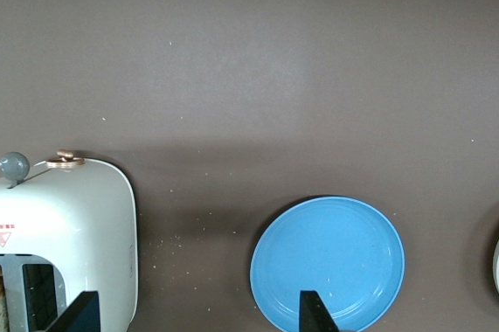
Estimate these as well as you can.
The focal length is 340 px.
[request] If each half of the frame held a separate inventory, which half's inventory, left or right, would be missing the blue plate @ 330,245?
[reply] left
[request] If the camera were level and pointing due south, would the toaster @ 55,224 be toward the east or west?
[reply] east
